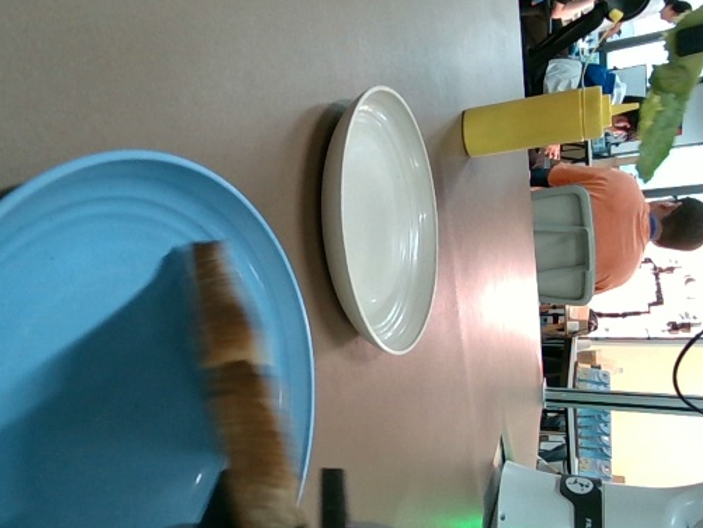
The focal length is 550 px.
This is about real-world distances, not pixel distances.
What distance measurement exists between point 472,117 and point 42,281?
2.179 ft

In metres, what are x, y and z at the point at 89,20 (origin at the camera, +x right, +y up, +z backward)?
(-0.100, 0.093, -0.206)

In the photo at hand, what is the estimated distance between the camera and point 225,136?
10.99 inches

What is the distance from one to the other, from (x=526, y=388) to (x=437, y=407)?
70.1 centimetres

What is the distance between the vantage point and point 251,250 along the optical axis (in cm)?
26.2

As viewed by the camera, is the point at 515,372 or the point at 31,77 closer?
the point at 31,77

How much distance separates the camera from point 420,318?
0.481 m

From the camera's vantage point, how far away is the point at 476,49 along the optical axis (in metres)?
0.861

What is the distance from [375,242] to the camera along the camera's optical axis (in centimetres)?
43.7

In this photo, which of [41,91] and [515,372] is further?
[515,372]

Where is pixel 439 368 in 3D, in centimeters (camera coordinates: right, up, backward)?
(9.8, -11.8, -61.1)

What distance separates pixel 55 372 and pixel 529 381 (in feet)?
4.041

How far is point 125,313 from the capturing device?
0.661ft

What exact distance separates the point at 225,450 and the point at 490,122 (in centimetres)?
68.0

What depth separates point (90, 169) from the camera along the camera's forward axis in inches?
6.84

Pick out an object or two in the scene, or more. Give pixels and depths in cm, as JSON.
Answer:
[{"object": "bread", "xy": [240, 417], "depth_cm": 14.1}, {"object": "blue plate", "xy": [48, 374], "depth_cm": 17.0}]

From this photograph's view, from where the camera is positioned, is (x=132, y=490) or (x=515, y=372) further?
(x=515, y=372)

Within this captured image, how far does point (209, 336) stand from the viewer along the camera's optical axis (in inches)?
6.11
